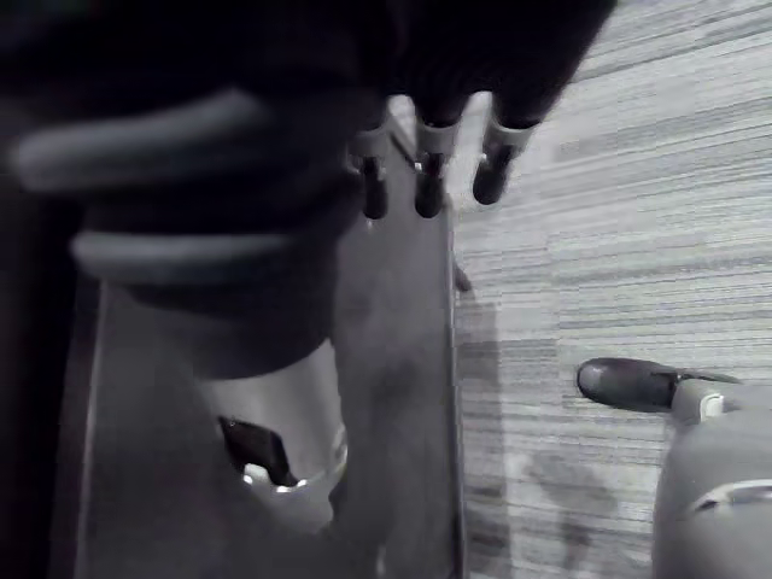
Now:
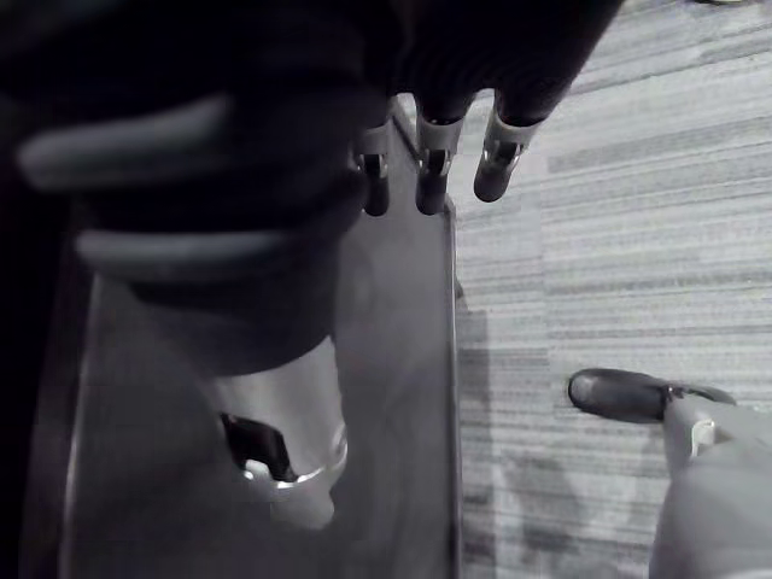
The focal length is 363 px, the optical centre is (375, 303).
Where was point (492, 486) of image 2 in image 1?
[504, 478]
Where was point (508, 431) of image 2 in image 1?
[518, 422]
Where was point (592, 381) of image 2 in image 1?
[601, 371]
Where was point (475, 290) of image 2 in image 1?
[482, 282]
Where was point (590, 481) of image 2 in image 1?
[603, 471]
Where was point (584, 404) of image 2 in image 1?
[593, 394]
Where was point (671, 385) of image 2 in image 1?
[679, 372]
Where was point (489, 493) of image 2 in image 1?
[501, 485]
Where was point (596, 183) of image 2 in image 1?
[601, 172]
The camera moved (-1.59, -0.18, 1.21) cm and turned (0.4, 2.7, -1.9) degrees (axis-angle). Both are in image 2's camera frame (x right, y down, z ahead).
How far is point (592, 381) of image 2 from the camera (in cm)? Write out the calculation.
In image 1: (601, 371)
Lens distortion: small
With the camera's turn undone = (601, 371) rotated by (-0.4, -2.7, 1.9) degrees = (576, 379)
Parallax in x = 576 - 592 = -16 px
Pixels from centre = 576 - 375 = 201 px
Depth = (focal length * move right - pixels from centre * move ahead) / parallax = (363 * (-1.59) - 201 * 1.21) / (-16) = (-577.17 - 243.21) / (-16) = -820.38 / (-16) = 51.3 cm
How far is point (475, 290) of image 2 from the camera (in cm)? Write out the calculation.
In image 1: (482, 282)
Lens distortion: small
With the camera's turn undone = (482, 282) rotated by (-0.4, -2.7, 1.9) degrees = (464, 288)
Parallax in x = 464 - 475 = -11 px
Pixels from centre = 464 - 375 = 89 px
Depth = (focal length * move right - pixels from centre * move ahead) / parallax = (363 * (-1.59) - 89 * 1.21) / (-11) = (-577.17 - 107.69) / (-11) = -684.86 / (-11) = 62.3 cm
